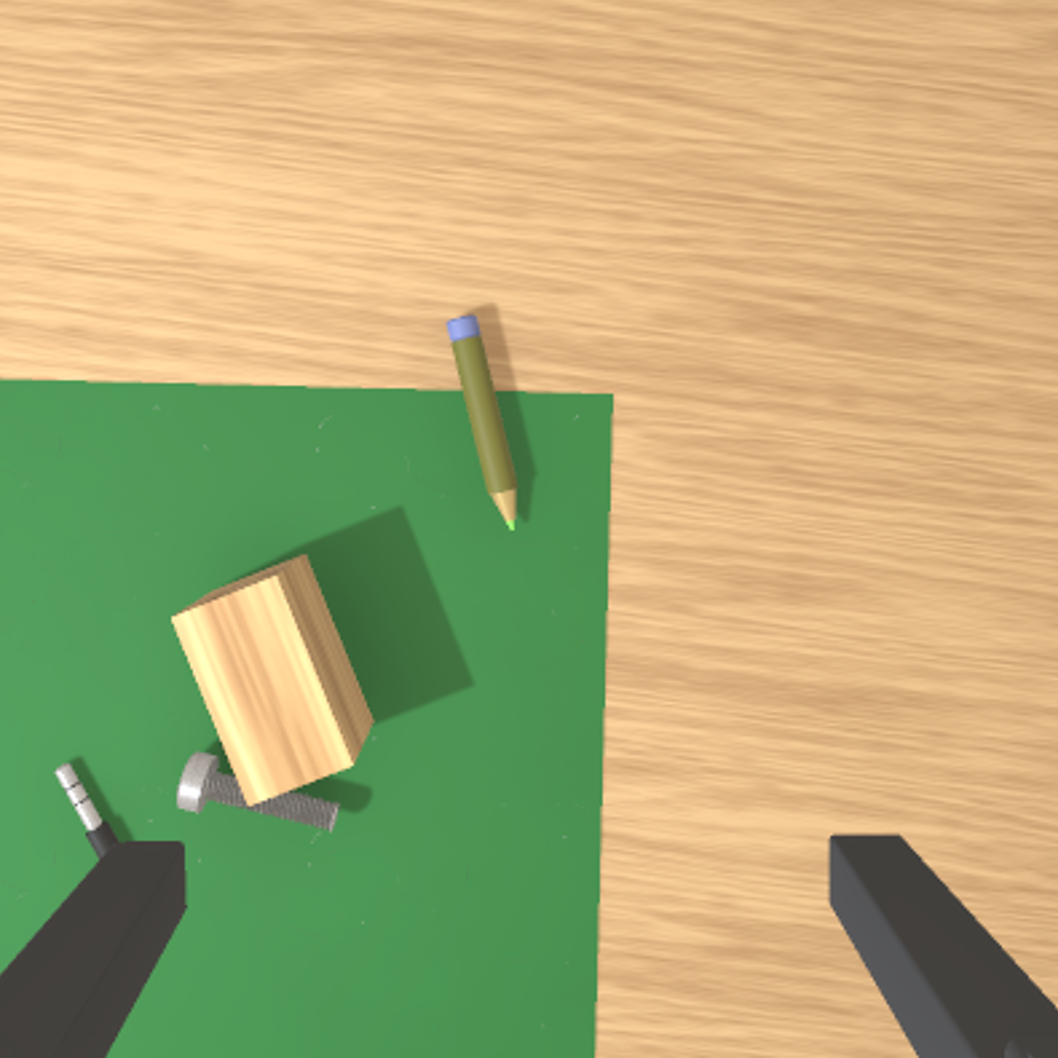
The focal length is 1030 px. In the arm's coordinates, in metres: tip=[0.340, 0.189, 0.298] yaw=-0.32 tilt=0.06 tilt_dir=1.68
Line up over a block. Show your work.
Block: at (274, 678)
Going straight down, the gripper lands at: (520, 546)
Gap right in the image ≈ -0.091 m
Gap up in the image ≈ -0.042 m
Image right, in the arm's axes = (cos(yaw), sin(yaw)) = (cos(-0.32), sin(-0.32)) = (0.949, -0.315)
Image up, in the arm's axes = (-sin(yaw), cos(yaw)) = (0.315, 0.949)
Move = gap right × image right + gap up × image up = -0.091 × (0.949, -0.315) + (-0.042) × (0.315, 0.949) = (-0.100, -0.011) m
Target = tip + move = (0.340, 0.189) + (-0.100, -0.011) = (0.240, 0.178) m
Distance to move = √((-0.100)² + (-0.011)²) = 0.101 m
Lined up already (within 0.02 m)? 0.101 ≥ 0.02, so no
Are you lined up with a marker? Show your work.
Marker: at (483, 413)
Going straight down, the gripper lands at: (520, 546)
Gap right in the image ≈ -0.014 m
Gap up in the image ≈ 0.056 m
Image right, in the arm's axes = (cos(yaw), sin(yaw)) = (cos(-0.32), sin(-0.32)) = (0.949, -0.315)
Image up, in the arm's axes = (-sin(yaw), cos(yaw)) = (0.315, 0.949)
Move = gap right × image right + gap up × image up = -0.014 × (0.949, -0.315) + 0.056 × (0.315, 0.949) = (0.004, 0.058) m
Target = tip + move = (0.340, 0.189) + (0.004, 0.058) = (0.344, 0.247) m
Distance to move = √(0.004² + 0.058²) = 0.058 m
Lined up (within 0.02 m)? 0.058 ≥ 0.02, so no
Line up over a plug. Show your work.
Plug: at (87, 812)
Going straight down, the gripper lands at: (520, 546)
Gap right in the image ≈ -0.184 m
Gap up in the image ≈ -0.110 m
Image right, in the arm's axes = (cos(yaw), sin(yaw)) = (cos(-0.32), sin(-0.32)) = (0.949, -0.315)
Image up, in the arm's axes = (-sin(yaw), cos(yaw)) = (0.315, 0.949)
Move = gap right × image right + gap up × image up = -0.184 × (0.949, -0.315) + (-0.110) × (0.315, 0.949) = (-0.209, -0.046) m
Target = tip + move = (0.340, 0.189) + (-0.209, -0.046) = (0.131, 0.143) m
Distance to move = √((-0.209)² + (-0.046)²) = 0.214 m
Lined up already (within 0.02 m)? 0.214 ≥ 0.02, so no
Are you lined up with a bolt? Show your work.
Bolt: at (223, 788)
Going straight down, the gripper lands at: (520, 546)
Gap right in the image ≈ -0.123 m
Gap up in the image ≈ -0.097 m
Image right, in the arm's axes = (cos(yaw), sin(yaw)) = (cos(-0.32), sin(-0.32)) = (0.949, -0.315)
Image up, in the arm's axes = (-sin(yaw), cos(yaw)) = (0.315, 0.949)
Move = gap right × image right + gap up × image up = -0.123 × (0.949, -0.315) + (-0.097) × (0.315, 0.949) = (-0.147, -0.053) m
Target = tip + move = (0.340, 0.189) + (-0.147, -0.053) = (0.193, 0.136) m
Distance to move = √((-0.147)² + (-0.053)²) = 0.156 m
Lined up (within 0.02 m)? 0.156 ≥ 0.02, so no
